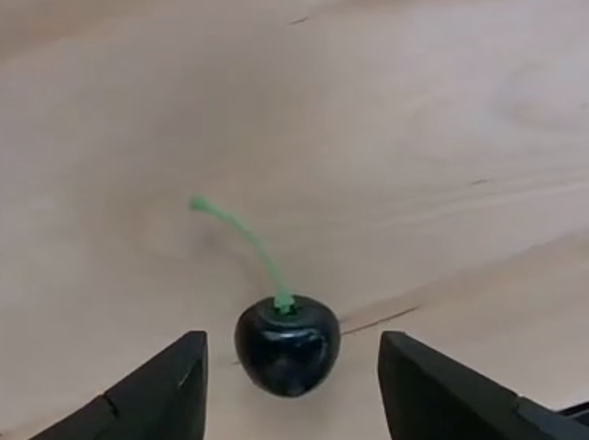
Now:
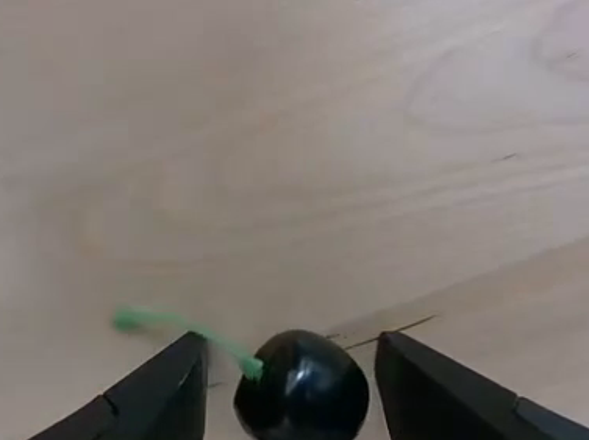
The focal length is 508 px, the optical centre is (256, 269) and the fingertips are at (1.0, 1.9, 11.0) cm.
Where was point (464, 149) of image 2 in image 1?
[446, 174]
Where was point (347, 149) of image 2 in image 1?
[355, 172]
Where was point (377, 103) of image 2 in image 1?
[380, 138]
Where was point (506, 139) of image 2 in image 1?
[479, 168]
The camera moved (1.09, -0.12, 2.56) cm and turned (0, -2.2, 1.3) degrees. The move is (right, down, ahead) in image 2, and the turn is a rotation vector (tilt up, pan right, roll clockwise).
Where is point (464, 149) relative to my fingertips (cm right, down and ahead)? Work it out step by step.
In image 1: (446, 174)
Lens distortion: small
Without the rotation = (446, 174) rotated by (0, 2.2, -1.3) degrees = (466, 168)
Parallax in y = 168 − 149 = 19 px
Pixels from centre = 168 − 269 = -101 px
Depth = (focal length × move down − pixels from centre × move ahead) / parallax = (508 × (-0.12) − (-101) × 2.56) / 19 = (-60.96 − (-258.56)) / 19 = 197.6 / 19 = 10.4 cm
Right of the camera = (x − centre x) × depth / focal length = (464 − 256) × 10.4 / 508 = 4.3 cm
Down from the camera = (y − centre y) × depth / focal length = (149 − 269) × 10.4 / 508 = -2.5 cm
Offset = (right, down, depth) − fingertips = (4.3, -2.5, 10.4) − (1.0, 1.9, 11.0) = (3.3, -4.4, -0.6) cm
Would the fingertips close on that exact spot? no
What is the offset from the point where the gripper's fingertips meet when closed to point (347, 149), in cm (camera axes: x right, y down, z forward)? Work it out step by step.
In image 1: (355, 172)
Lens distortion: small
Without the rotation = (355, 172) rotated by (0, 2.2, -1.3) degrees = (373, 169)
Parallax in x = 373 − 347 = 26 px
Pixels from centre = 373 − 256 = 117 px
Depth = (focal length × move right − pixels from centre × move ahead) / parallax = (508 × 1.09 − 117 × 2.56) / 26 = (553.72 − 299.52) / 26 = 254.2 / 26 = 9.8 cm
Right of the camera = (x − centre x) × depth / focal length = (347 − 256) × 9.8 / 508 = 1.8 cm
Down from the camera = (y − centre y) × depth / focal length = (149 − 269) × 9.8 / 508 = -2.3 cm
Offset = (right, down, depth) − fingertips = (1.8, -2.3, 9.8) − (1.0, 1.9, 11.0) = (0.8, -4.2, -1.2) cm
Would the fingertips close on that exact spot? no
